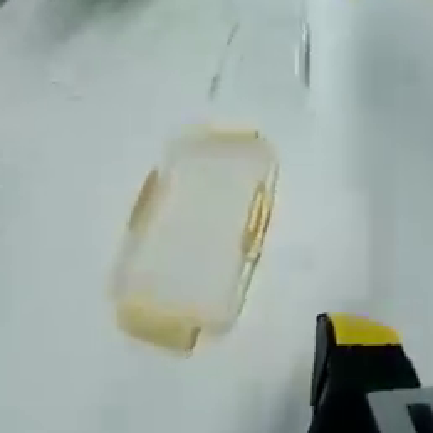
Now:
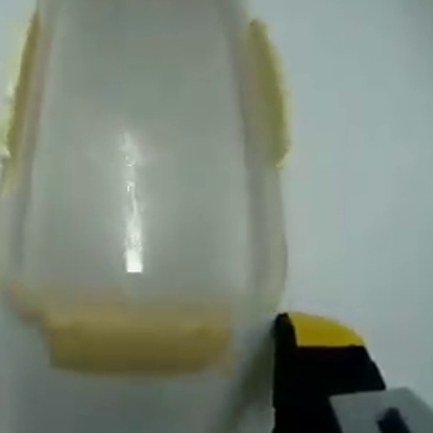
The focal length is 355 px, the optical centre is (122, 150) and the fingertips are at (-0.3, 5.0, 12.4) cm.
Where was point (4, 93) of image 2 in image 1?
[135, 203]
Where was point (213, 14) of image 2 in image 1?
[251, 176]
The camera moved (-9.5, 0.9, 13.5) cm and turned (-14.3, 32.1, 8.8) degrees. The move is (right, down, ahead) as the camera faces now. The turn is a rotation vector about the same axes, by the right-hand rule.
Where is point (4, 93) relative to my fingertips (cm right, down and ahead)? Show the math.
Same point in image 1: (135, 203)
Lens distortion: too large to triangulate
Estimated depth ≈ 15.8 cm
Right of the camera ≈ -5.5 cm
Down from the camera ≈ -2.7 cm
Offset = (right, down, depth) - fingertips = (-5.5, -2.7, 15.8) - (-0.3, 5.0, 12.4) = (-5.2, -7.7, 3.4) cm
Between the fingers? no
